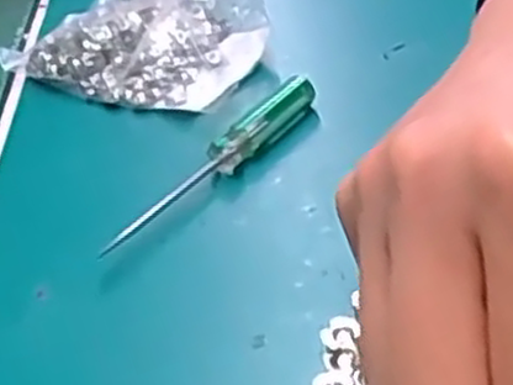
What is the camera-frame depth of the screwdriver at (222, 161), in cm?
34.3
